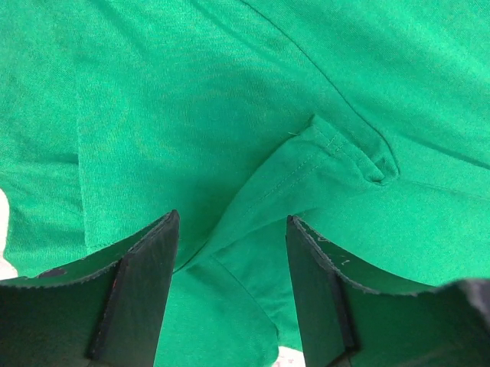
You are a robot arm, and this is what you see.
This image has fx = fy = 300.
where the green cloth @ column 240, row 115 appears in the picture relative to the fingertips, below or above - Above.
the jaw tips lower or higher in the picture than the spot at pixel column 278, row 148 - Lower.
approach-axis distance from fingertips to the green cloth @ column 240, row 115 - 5.6 centimetres.
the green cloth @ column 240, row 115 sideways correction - 0.3 centimetres right.
